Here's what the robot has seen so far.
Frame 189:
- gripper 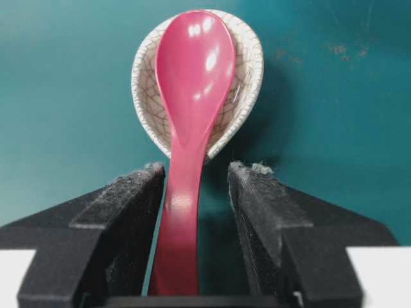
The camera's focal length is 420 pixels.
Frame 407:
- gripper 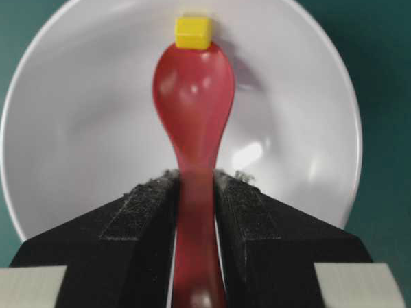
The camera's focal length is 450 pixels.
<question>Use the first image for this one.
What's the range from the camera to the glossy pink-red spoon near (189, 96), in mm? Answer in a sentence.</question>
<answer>The camera sees the glossy pink-red spoon near (189, 96) at a depth of 194 millimetres.</answer>
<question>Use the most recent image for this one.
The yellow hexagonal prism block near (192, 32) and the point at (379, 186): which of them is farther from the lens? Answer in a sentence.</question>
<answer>When the yellow hexagonal prism block near (192, 32) and the point at (379, 186) are compared by camera distance, the farther is the point at (379, 186).</answer>
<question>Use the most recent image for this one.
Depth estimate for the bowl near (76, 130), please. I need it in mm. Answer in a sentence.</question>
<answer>The estimated depth of the bowl near (76, 130) from the camera is 214 millimetres.</answer>
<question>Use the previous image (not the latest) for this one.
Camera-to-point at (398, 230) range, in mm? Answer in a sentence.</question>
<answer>The point at (398, 230) is at a depth of 171 millimetres.</answer>
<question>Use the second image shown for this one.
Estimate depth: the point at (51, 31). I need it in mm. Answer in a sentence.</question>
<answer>Judging by eye, the point at (51, 31) is 185 millimetres from the camera.</answer>
